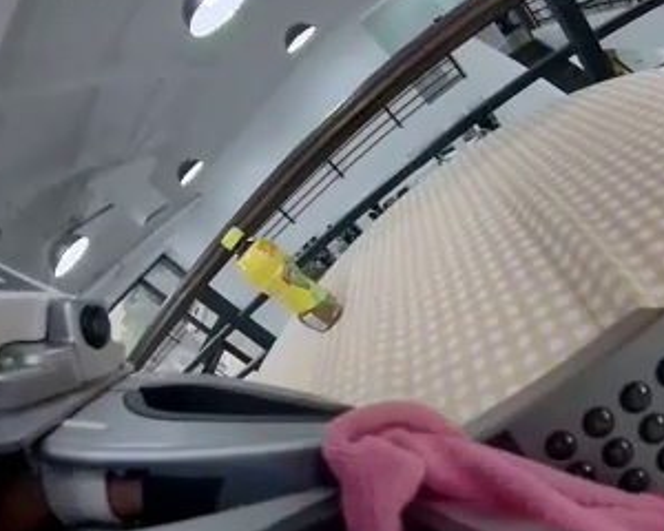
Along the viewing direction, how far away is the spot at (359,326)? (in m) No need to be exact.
Roughly 0.5 m

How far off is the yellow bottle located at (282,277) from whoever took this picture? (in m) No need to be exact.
Roughly 0.6 m

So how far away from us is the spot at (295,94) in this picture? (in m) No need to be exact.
Roughly 6.7 m

